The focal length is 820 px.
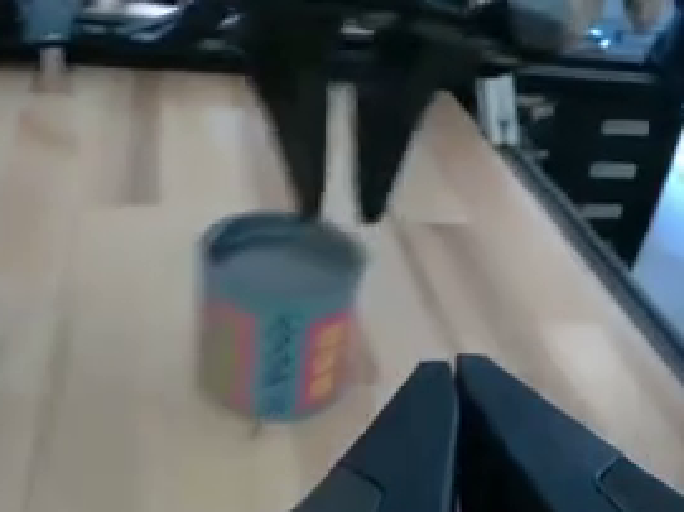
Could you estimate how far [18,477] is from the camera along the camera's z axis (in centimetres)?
28.2

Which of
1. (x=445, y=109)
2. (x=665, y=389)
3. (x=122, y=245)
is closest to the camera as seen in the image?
(x=665, y=389)

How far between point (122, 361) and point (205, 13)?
1.206 ft

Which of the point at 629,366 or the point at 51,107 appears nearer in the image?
the point at 629,366

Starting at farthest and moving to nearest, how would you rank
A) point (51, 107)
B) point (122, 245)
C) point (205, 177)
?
point (51, 107) > point (205, 177) > point (122, 245)

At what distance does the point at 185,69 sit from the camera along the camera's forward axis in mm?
636

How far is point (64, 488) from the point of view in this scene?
281 millimetres

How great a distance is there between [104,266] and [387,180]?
15.2 cm

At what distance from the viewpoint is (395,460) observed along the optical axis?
2.93 inches

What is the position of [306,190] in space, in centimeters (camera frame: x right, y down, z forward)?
(-1.3, -2.5, 31.8)

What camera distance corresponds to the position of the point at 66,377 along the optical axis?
32.8 cm

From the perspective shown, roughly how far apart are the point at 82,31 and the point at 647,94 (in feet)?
1.560

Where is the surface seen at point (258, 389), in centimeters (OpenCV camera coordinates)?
(-3.2, 5.1, 31.5)

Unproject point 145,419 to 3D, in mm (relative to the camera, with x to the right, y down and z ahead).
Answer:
(-75, 62, 314)

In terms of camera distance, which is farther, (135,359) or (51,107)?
(51,107)

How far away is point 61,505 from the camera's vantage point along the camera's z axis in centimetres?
27.5

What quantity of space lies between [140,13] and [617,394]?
482 millimetres

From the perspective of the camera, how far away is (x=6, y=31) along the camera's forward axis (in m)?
0.599

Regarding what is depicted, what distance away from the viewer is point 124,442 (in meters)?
0.303

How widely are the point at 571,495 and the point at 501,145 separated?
54.6 centimetres

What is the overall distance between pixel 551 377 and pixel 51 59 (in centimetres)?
42.5

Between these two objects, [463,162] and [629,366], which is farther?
[463,162]

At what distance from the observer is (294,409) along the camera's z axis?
1.055 feet
